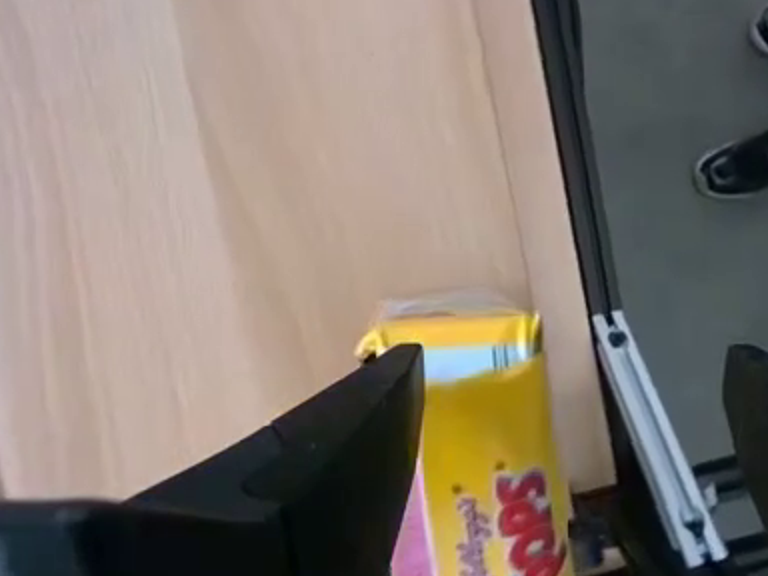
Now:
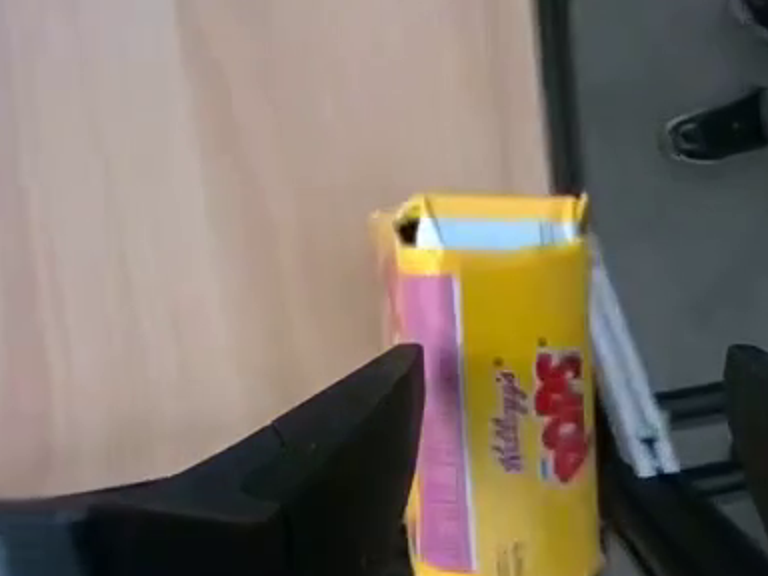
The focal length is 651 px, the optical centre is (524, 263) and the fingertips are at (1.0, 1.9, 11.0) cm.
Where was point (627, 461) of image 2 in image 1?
[674, 546]
